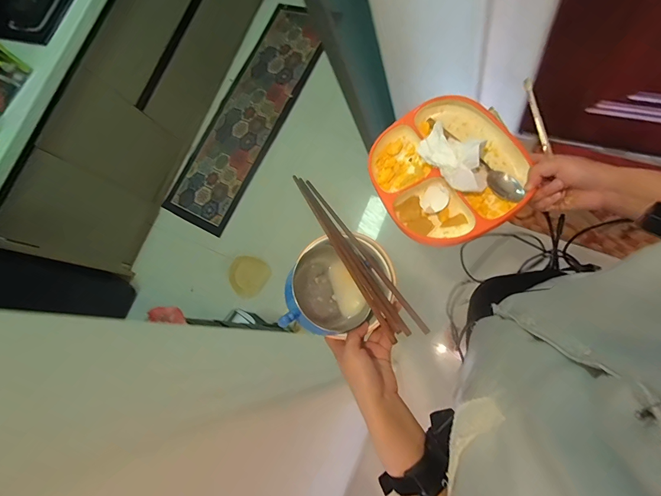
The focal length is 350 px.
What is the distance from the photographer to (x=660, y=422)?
6.27 inches

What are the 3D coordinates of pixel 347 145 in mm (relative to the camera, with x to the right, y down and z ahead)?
(85, -520, 1750)

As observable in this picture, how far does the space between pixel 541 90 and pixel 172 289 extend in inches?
76.95

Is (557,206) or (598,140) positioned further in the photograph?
(598,140)

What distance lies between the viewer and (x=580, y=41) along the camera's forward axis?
41.64 inches

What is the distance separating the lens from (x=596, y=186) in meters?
0.412

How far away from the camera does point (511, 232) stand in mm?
866

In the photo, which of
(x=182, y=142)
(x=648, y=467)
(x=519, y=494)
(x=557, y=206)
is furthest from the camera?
(x=182, y=142)

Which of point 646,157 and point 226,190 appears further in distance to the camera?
point 226,190

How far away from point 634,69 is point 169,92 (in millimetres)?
2058

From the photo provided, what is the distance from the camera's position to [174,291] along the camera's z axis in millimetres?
1940

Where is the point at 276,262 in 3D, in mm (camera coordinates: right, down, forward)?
(-264, 71, 1703)

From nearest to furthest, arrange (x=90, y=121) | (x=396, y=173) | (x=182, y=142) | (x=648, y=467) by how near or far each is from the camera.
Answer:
(x=648, y=467) → (x=396, y=173) → (x=90, y=121) → (x=182, y=142)

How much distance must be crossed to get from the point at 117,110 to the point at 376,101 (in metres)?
1.309

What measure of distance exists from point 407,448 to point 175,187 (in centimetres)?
201.4

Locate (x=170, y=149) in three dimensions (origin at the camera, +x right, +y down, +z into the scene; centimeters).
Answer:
(-88.6, -54.5, 191.3)

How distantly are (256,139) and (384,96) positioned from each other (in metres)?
1.031

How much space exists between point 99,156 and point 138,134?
0.700 feet

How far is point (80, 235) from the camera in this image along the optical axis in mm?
1779

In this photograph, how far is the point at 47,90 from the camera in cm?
141.6

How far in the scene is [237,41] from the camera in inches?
78.92

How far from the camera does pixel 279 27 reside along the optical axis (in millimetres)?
1978

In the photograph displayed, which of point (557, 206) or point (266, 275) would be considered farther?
point (266, 275)
